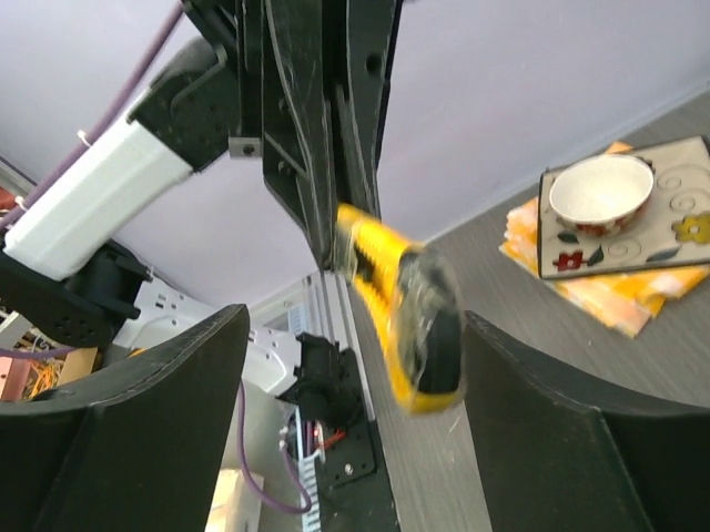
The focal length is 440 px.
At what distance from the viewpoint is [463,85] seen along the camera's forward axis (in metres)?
0.653

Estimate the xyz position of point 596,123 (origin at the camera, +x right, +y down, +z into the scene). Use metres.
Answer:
(0.405, -0.241, 0.729)

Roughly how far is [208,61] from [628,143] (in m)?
0.653

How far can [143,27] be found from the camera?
53.5cm

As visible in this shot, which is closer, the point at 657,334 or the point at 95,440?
the point at 95,440

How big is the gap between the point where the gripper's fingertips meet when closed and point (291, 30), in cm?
11.1

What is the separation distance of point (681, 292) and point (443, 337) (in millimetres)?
524

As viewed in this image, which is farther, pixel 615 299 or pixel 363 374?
pixel 363 374

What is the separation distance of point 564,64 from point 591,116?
0.381 feet

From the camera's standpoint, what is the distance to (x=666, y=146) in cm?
59.0

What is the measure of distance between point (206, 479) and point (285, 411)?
59.8 centimetres

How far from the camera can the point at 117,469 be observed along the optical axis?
0.226 feet

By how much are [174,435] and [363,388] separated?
0.562 m

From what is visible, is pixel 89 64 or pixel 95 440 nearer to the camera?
pixel 95 440

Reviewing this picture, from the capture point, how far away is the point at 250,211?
735 mm

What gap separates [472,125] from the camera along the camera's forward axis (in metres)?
0.697

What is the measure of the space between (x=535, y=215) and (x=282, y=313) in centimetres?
47.8

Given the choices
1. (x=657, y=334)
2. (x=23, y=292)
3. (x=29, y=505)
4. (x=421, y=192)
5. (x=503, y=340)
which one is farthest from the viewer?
(x=421, y=192)

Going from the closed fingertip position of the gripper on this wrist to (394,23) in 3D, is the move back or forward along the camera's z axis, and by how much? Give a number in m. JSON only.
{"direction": "forward", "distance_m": 0.030}

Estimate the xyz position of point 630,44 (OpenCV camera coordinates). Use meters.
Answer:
(0.414, -0.334, 0.650)

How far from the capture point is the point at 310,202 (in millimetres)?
178

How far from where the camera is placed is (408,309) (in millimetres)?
88

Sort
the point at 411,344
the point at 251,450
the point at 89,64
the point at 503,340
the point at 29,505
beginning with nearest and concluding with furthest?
the point at 29,505, the point at 411,344, the point at 503,340, the point at 89,64, the point at 251,450

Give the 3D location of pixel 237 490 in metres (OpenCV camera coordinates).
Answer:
(-0.154, 0.291, 0.558)

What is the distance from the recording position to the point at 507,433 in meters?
0.097

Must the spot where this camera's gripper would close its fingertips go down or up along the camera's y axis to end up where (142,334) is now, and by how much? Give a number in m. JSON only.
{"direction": "down", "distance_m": 0.049}

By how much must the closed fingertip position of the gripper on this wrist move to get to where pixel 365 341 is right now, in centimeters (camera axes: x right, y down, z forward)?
(1.7, 10.3, 54.1)
